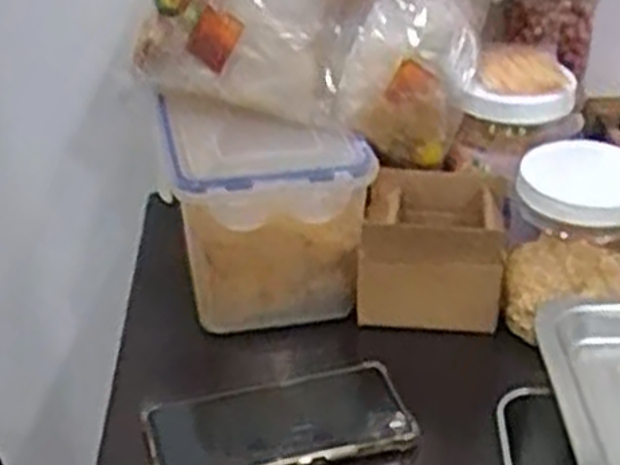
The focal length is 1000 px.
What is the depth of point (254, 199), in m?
0.666
